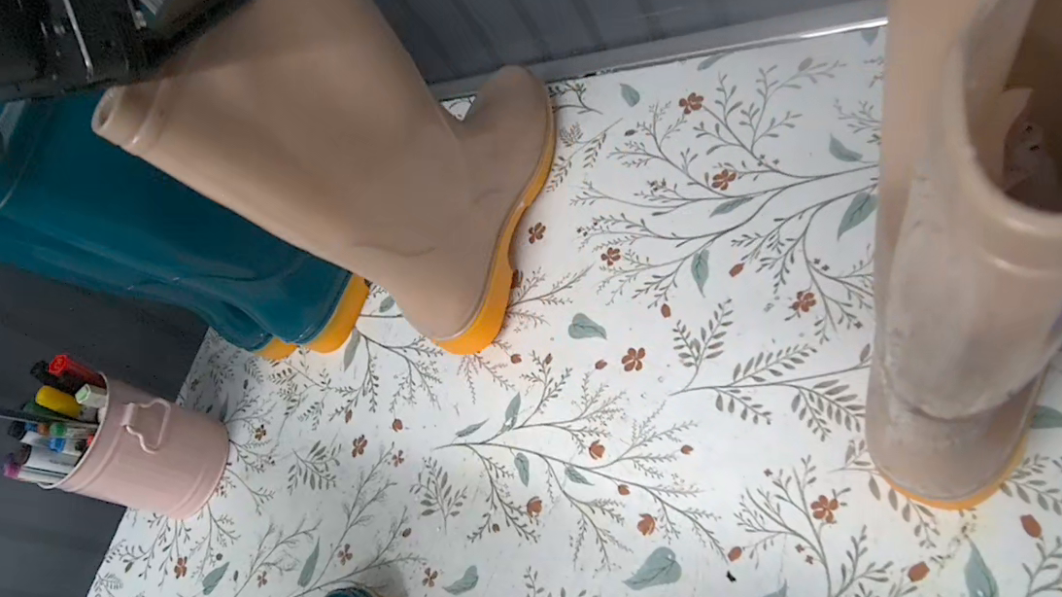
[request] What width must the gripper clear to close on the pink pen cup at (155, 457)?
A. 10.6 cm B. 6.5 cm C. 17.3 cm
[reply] A
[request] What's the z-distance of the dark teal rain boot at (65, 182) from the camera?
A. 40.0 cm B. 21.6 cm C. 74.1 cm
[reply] A
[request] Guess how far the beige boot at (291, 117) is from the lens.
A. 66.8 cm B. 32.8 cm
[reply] B
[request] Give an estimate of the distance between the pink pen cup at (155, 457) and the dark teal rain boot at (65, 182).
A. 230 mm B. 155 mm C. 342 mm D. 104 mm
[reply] A
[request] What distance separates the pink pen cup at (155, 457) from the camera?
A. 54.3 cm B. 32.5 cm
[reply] A
